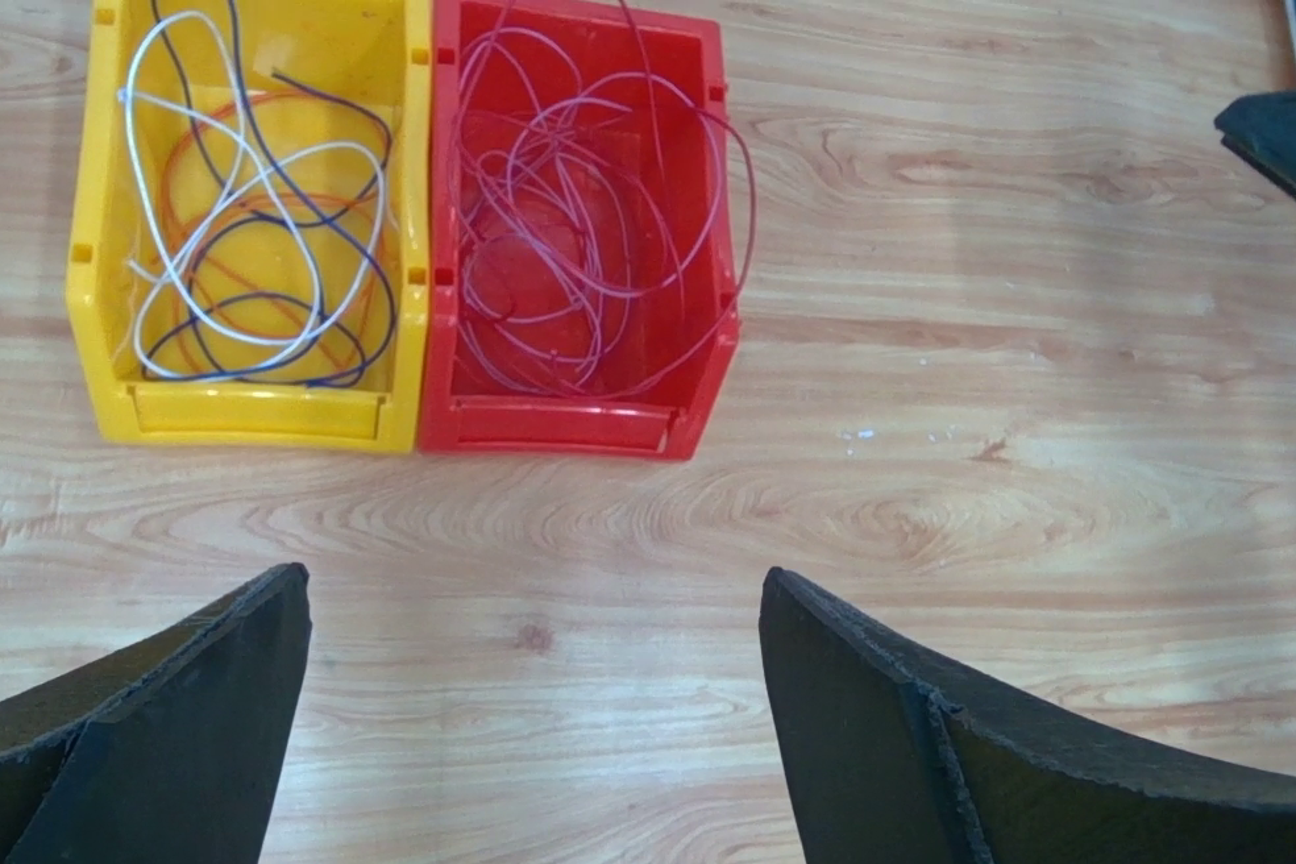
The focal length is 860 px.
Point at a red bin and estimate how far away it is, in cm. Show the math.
Position in the image: (555, 426)
Edges: (432, 223), (730, 235)
Apparent size = sqrt((730 - 432)**2 + (235 - 223)**2) = 298 px
Real size ~ 12.2 cm
Distance = focal length * real size / apparent size = 860 * 12.2 / 298 = 35.2 cm
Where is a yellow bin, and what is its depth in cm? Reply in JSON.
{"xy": [249, 415], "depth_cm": 32.6}
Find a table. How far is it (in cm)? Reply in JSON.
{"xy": [970, 455], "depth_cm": 44.4}
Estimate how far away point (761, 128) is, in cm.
44.5
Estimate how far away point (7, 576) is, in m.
0.339
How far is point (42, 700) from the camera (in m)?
0.086
